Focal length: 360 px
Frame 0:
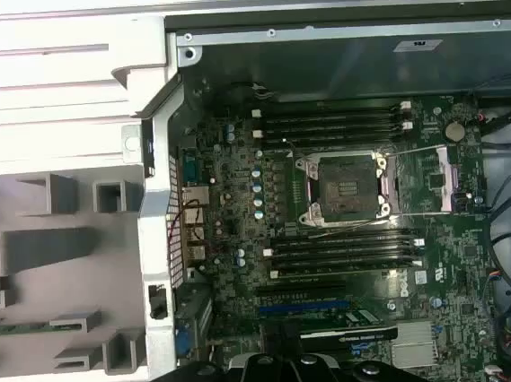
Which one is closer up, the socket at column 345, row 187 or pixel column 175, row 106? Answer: pixel column 175, row 106
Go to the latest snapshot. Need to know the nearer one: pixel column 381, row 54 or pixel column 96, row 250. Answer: pixel column 381, row 54
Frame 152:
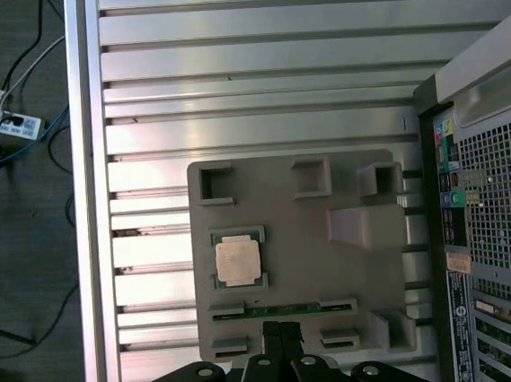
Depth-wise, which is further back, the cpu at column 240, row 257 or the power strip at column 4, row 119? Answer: the power strip
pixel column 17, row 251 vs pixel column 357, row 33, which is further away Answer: pixel column 17, row 251
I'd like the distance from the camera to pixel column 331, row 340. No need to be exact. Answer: 13 in
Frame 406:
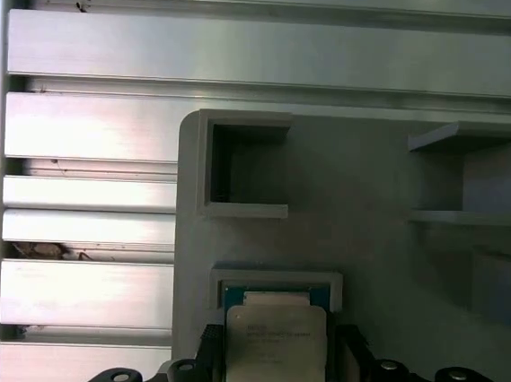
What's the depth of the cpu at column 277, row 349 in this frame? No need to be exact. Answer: 6 in
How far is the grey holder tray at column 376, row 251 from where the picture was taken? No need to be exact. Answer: 7 in
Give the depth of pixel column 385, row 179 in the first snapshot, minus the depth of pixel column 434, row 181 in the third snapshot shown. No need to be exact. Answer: 7 in
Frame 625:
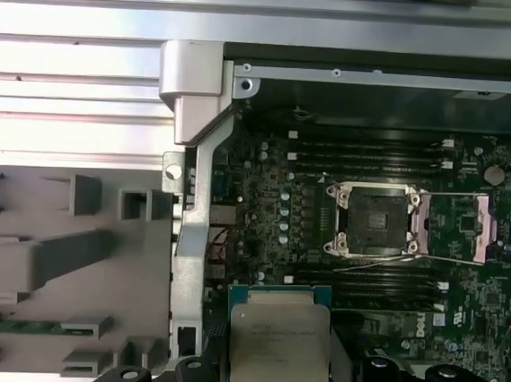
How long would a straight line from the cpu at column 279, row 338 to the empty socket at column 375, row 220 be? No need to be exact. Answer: 9 in
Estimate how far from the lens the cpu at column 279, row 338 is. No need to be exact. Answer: 6 in
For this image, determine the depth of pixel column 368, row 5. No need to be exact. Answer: 15 in
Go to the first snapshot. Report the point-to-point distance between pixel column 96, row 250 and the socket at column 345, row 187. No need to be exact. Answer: 10 in
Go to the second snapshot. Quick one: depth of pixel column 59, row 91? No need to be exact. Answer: 48 in
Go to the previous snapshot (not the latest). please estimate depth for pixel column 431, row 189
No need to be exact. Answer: 7 in
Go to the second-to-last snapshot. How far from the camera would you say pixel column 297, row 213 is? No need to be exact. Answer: 6 in
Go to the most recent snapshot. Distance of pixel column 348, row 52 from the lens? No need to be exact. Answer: 8 in
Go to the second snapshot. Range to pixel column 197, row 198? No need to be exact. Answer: 13 in
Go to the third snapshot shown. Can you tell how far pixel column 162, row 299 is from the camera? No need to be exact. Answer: 7 in
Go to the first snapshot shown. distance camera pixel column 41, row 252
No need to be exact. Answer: 11 in
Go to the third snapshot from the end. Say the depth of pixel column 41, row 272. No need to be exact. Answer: 46 in
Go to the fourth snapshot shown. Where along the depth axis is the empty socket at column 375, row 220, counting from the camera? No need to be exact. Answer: 14 in
